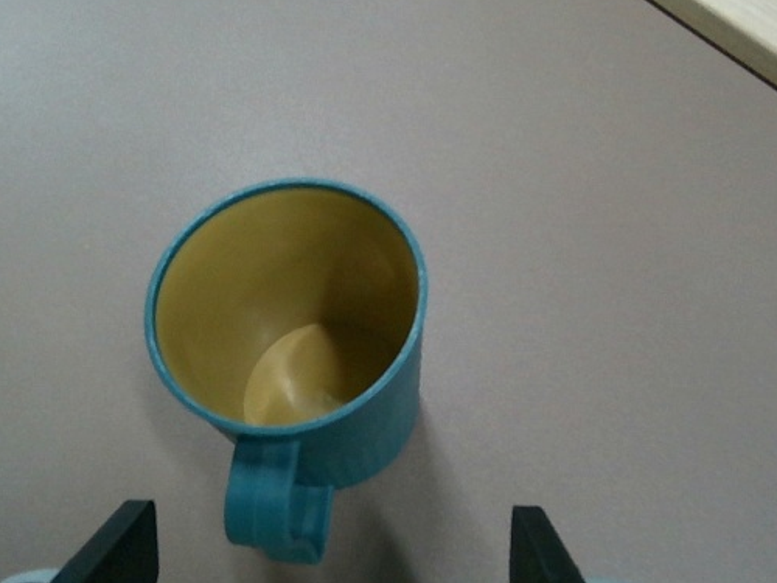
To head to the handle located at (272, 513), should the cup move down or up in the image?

down

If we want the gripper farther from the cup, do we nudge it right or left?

right

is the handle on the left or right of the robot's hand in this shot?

left

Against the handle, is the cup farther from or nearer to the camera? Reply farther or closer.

farther

